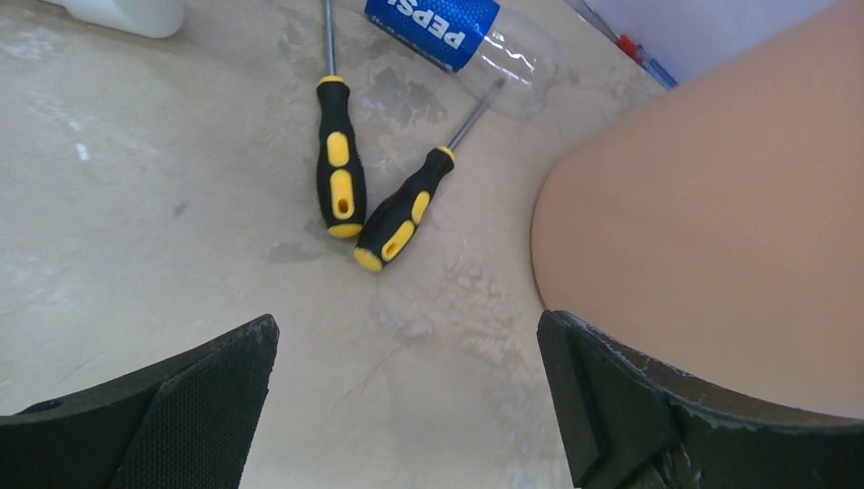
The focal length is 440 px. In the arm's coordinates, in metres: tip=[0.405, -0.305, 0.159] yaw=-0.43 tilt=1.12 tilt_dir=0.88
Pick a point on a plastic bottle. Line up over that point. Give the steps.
Plastic bottle: at (472, 36)
Spot straight below the gripper: (317, 329)
Gap right in the image ≈ 0.073 m
Gap up in the image ≈ 0.188 m
Image right, in the arm's axes = (cos(yaw), sin(yaw)) = (cos(-0.43), sin(-0.43)) = (0.909, -0.417)
Image up, in the arm's axes = (-sin(yaw), cos(yaw)) = (0.417, 0.909)
Move = gap right · image right + gap up · image up = 0.073 · (0.909, -0.417) + 0.188 · (0.417, 0.909) = (0.145, 0.140) m
Target = tip + move = (0.405, -0.305) + (0.145, 0.140) = (0.550, -0.165) m
Length of the move = √(0.145² + 0.140²) = 0.202 m
Lined up before moving (within 0.02 m)? 0.202 ≥ 0.02, so no
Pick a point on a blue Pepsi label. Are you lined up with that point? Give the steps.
Blue Pepsi label: at (442, 25)
Spot straight below the gripper: (317, 329)
Gap right in the image ≈ 0.055 m
Gap up in the image ≈ 0.192 m
Image right, in the arm's axes = (cos(yaw), sin(yaw)) = (cos(-0.43), sin(-0.43)) = (0.909, -0.417)
Image up, in the arm's axes = (-sin(yaw), cos(yaw)) = (0.417, 0.909)
Move = gap right · image right + gap up · image up = 0.055 · (0.909, -0.417) + 0.192 · (0.417, 0.909) = (0.130, 0.152) m
Target = tip + move = (0.405, -0.305) + (0.130, 0.152) = (0.535, -0.153) m
Length of the move = √(0.130² + 0.152²) = 0.200 m
Lined up (within 0.02 m)? 0.200 ≥ 0.02, so no
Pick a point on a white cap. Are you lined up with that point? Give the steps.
White cap: at (151, 25)
Spot straight below the gripper: (317, 329)
Gap right in the image ≈ -0.103 m
Gap up in the image ≈ 0.156 m
Image right, in the arm's axes = (cos(yaw), sin(yaw)) = (cos(-0.43), sin(-0.43)) = (0.909, -0.417)
Image up, in the arm's axes = (-sin(yaw), cos(yaw)) = (0.417, 0.909)
Move = gap right · image right + gap up · image up = -0.103 · (0.909, -0.417) + 0.156 · (0.417, 0.909) = (-0.029, 0.185) m
Target = tip + move = (0.405, -0.305) + (-0.029, 0.185) = (0.376, -0.120) m
Length of the move = √((-0.029)² + 0.185²) = 0.187 m
Lined up (within 0.02 m)? 0.187 ≥ 0.02, so no
